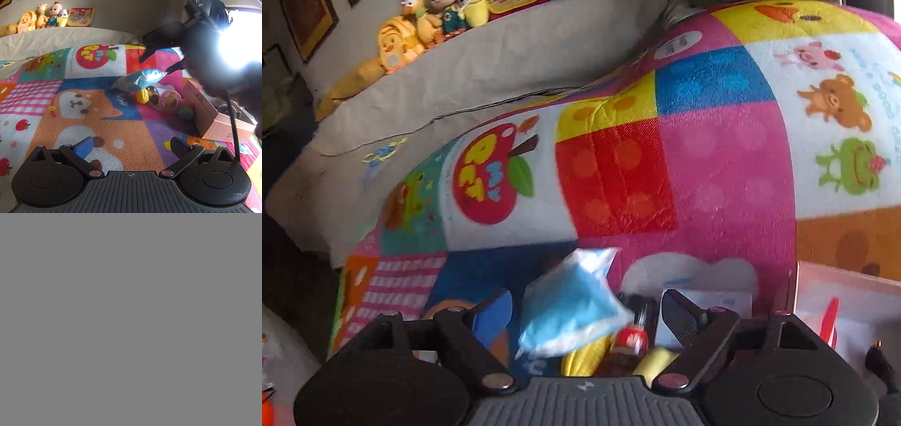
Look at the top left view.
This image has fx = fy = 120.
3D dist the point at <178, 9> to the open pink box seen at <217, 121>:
0.86 m
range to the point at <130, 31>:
1.01 m
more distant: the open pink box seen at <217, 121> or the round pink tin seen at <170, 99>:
the round pink tin
